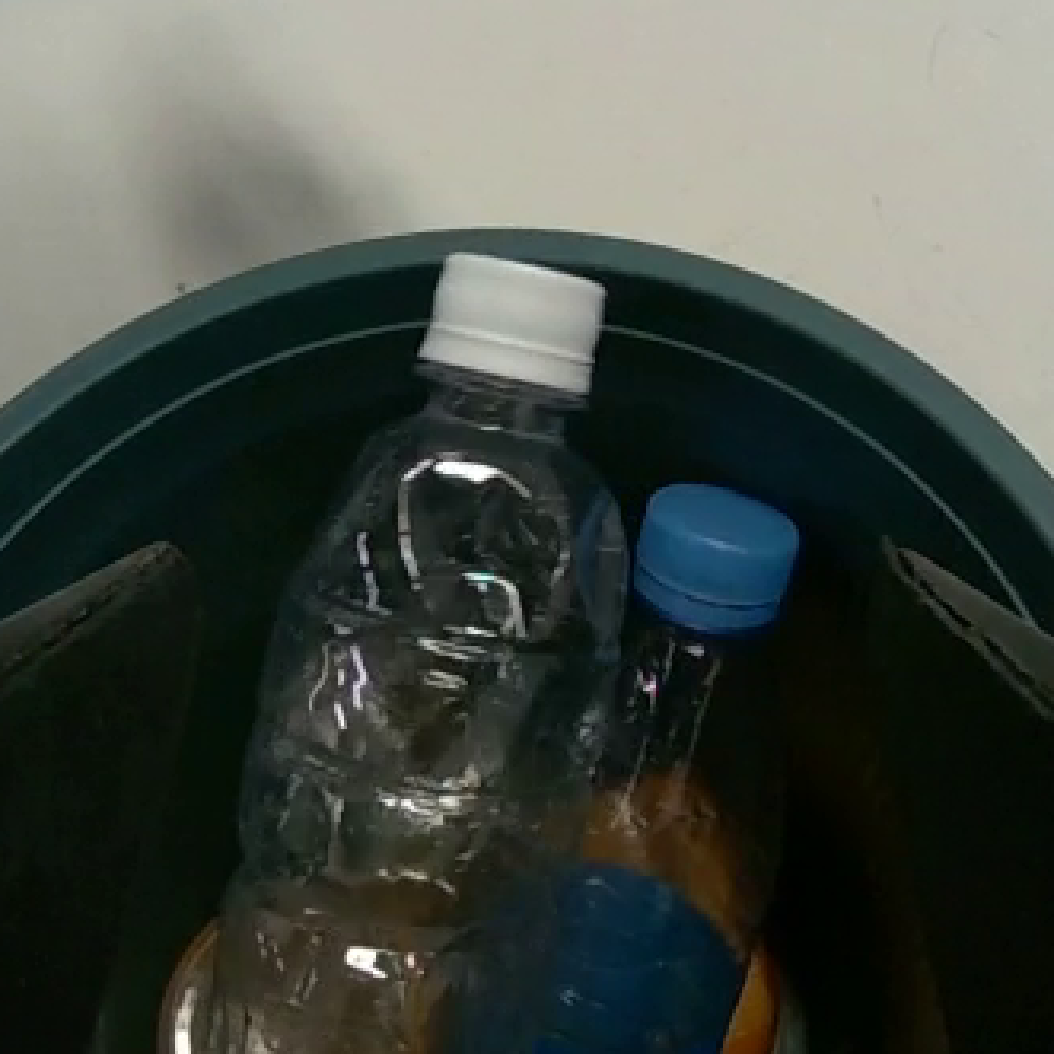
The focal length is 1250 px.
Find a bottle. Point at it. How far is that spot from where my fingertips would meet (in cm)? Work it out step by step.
Where the fingertips would meet: pixel (530, 575), depth ≈ 14.9 cm
Bottle: pixel (437, 679), depth ≈ 21.3 cm
Ahead = object depth − fingertip depth = 21.3 − 14.9 = 6.4 cm
Right of the fingertips ≈ -1.9 cm
Down from the fingertips ≈ 2.5 cm
Straight-line distance = √(ahead² + right² + down²) = √(6.4² + (-1.9)² + 2.5²) = 7.1 cm
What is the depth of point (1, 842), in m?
0.10
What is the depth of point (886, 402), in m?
0.23
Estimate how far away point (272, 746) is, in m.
0.22
